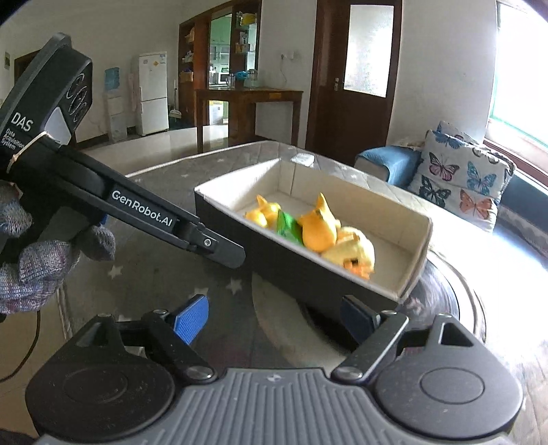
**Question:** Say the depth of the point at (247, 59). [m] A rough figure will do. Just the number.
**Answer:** 2.7

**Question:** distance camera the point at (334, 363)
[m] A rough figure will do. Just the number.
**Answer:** 0.2

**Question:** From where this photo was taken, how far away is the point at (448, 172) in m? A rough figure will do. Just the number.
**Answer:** 1.2

